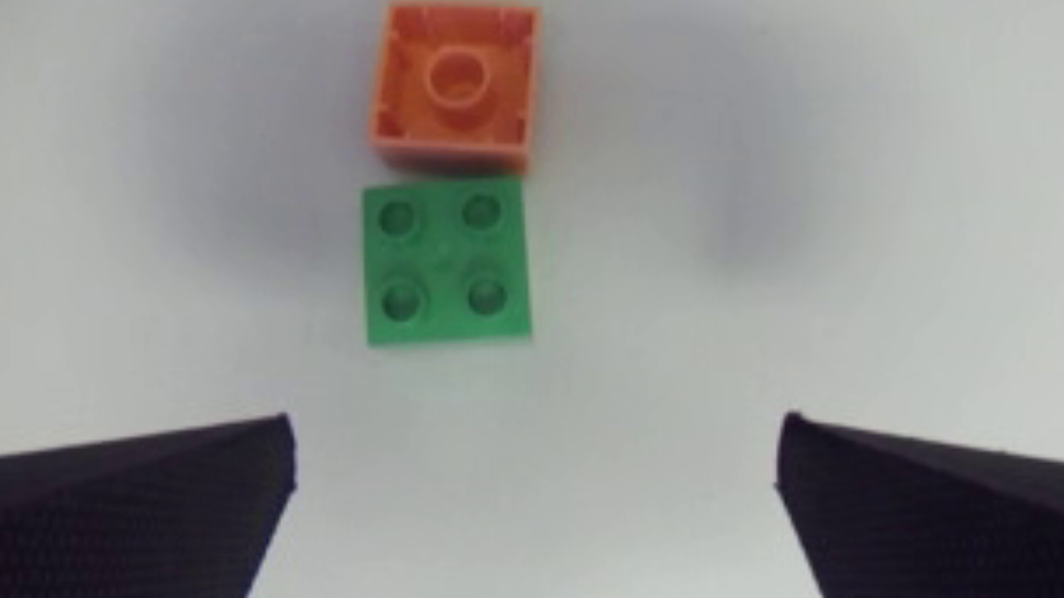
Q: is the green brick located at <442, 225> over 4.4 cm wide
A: nope
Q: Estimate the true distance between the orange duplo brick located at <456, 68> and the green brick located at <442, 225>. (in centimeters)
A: 3.3 cm
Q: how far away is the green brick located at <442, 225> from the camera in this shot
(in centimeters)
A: 15.2 cm
